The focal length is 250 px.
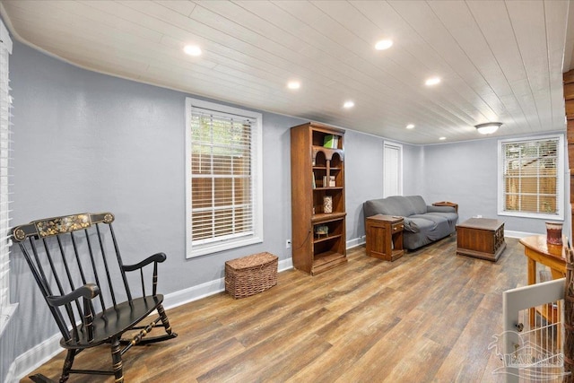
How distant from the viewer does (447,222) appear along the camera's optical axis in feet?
18.2

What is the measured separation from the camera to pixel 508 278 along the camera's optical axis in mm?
3414

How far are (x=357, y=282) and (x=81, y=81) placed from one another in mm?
3718

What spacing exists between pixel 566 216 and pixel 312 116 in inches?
232

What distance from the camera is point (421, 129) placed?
502 cm

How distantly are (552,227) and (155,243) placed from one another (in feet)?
12.4

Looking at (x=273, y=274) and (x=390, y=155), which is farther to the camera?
(x=390, y=155)

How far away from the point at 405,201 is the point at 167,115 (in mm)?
5452

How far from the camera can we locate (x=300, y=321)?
95.5 inches

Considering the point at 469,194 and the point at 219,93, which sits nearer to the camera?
the point at 219,93

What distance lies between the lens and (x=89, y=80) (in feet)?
7.27

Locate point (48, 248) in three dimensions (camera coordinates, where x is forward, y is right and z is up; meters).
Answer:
(1.98, -1.90, -0.45)

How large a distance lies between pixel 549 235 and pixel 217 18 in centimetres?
326

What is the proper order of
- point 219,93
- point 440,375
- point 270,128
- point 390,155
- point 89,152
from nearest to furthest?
point 440,375, point 89,152, point 219,93, point 270,128, point 390,155

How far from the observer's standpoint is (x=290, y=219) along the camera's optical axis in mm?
3881

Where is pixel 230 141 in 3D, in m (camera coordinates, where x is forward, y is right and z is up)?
(3.29, -0.74, 0.67)

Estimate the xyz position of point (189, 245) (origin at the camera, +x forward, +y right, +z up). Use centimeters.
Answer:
(285, -112, -62)

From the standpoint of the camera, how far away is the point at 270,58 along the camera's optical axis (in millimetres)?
2076

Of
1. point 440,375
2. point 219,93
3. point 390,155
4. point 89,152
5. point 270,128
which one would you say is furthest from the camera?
point 390,155

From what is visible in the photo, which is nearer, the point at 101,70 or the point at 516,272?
the point at 101,70

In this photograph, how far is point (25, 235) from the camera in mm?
1635

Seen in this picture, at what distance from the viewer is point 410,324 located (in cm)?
236

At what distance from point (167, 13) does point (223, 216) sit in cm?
226
